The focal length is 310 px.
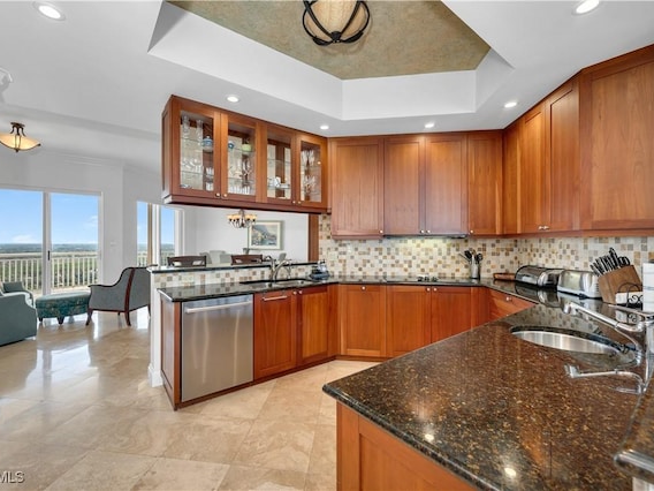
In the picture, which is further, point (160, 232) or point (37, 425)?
point (160, 232)

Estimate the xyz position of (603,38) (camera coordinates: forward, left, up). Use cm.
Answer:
(178, -153, 115)

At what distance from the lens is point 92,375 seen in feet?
9.14

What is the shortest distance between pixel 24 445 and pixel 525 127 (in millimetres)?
4378

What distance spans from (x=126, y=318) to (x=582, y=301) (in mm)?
5265

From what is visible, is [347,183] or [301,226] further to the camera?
[301,226]

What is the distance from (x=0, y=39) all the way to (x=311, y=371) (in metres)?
3.26

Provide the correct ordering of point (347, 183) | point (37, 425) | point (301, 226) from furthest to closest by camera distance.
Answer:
point (301, 226) → point (347, 183) → point (37, 425)

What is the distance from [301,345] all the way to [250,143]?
199cm

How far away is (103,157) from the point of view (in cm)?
521

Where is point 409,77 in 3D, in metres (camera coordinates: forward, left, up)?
(2.84, -0.74, 1.53)

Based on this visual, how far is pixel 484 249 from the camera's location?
3.55 metres

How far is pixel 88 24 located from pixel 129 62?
36 cm

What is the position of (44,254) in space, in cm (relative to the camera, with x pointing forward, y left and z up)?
(500, 483, -15)

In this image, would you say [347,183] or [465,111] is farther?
[347,183]

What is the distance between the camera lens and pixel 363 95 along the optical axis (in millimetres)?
2902

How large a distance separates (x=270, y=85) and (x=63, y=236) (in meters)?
5.13

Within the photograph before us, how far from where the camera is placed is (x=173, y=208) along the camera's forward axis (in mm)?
7094

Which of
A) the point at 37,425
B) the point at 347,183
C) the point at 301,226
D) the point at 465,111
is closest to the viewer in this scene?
the point at 37,425

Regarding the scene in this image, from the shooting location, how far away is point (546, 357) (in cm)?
110

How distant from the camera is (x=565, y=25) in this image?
5.54 ft

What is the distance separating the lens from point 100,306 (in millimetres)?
4288

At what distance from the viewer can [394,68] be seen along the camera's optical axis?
271cm
